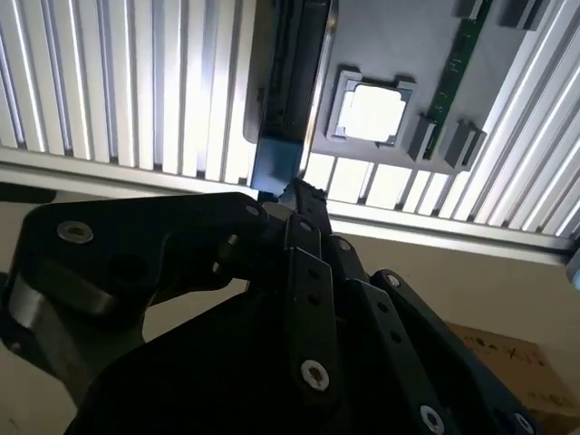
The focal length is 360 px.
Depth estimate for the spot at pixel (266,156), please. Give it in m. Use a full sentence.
The depth of the spot at pixel (266,156) is 0.162 m.

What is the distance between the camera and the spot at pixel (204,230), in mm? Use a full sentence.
Along the camera's viewing axis, the spot at pixel (204,230) is 96 mm out.

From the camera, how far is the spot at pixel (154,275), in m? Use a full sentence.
The camera sees the spot at pixel (154,275) at a depth of 0.073 m.

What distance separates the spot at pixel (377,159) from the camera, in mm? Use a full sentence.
The spot at pixel (377,159) appears at a camera distance of 321 mm.

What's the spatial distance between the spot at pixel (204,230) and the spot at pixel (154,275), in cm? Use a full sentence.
The straight-line distance between the spot at pixel (204,230) and the spot at pixel (154,275) is 2.4 cm.

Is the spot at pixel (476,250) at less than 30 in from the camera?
Yes.

